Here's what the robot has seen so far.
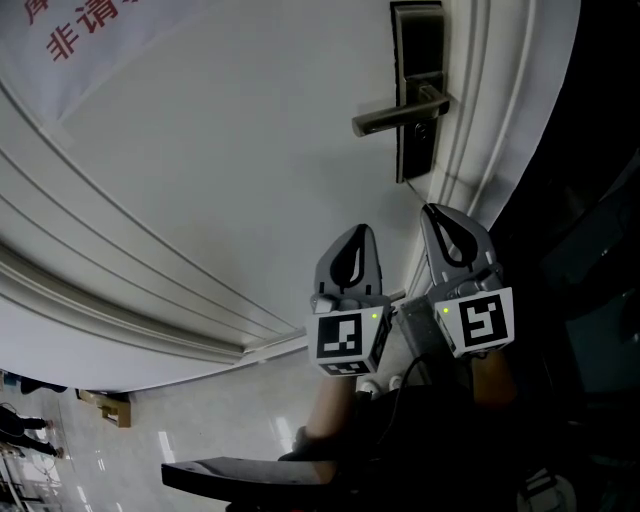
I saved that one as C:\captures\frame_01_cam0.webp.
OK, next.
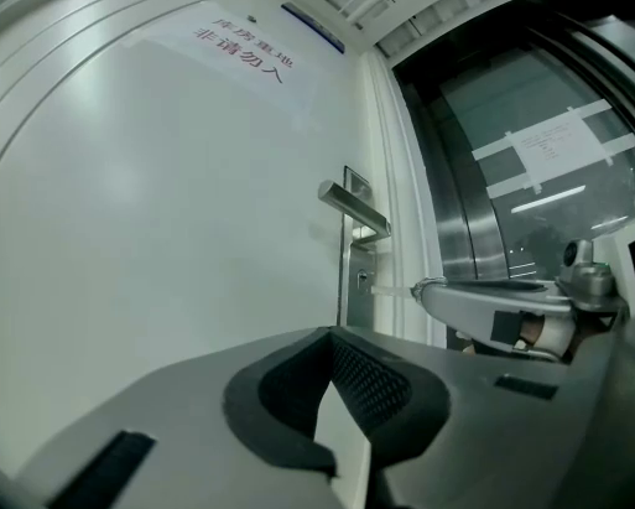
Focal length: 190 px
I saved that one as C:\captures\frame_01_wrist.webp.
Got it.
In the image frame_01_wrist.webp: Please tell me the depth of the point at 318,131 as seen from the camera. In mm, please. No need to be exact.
288
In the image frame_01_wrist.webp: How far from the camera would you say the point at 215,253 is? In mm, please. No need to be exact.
167
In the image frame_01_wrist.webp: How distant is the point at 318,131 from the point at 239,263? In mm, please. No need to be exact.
262
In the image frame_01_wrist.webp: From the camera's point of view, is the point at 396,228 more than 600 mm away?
no
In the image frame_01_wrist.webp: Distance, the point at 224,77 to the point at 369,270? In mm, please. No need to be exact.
367
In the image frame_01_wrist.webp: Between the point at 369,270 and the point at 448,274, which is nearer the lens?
point at 369,270
